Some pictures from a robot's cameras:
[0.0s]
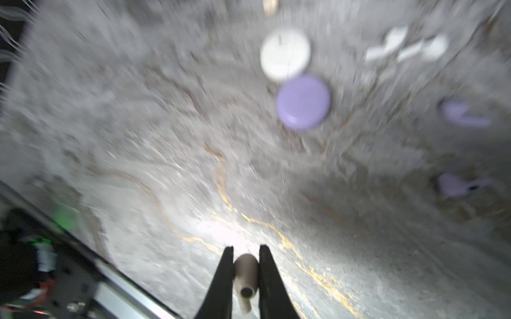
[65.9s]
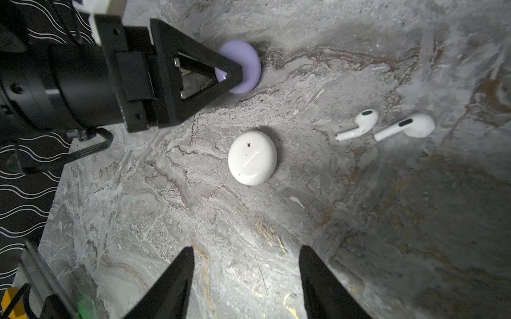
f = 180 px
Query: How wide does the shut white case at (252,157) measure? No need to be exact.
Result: 2 inches
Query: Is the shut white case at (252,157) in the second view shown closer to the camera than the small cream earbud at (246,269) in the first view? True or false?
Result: false
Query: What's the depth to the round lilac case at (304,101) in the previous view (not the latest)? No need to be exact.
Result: 6 inches
